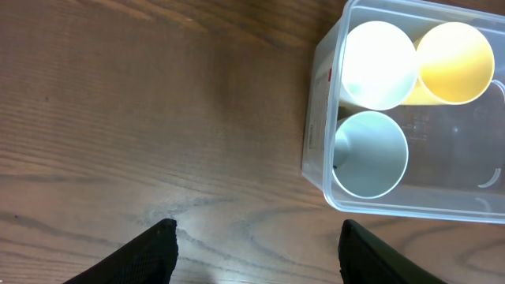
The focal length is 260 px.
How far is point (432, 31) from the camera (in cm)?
22.7
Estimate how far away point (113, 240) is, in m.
0.280
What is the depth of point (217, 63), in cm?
29.0
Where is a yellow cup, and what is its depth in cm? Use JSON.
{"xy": [454, 51], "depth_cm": 24.8}
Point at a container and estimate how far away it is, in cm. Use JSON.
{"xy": [450, 188], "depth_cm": 33.7}
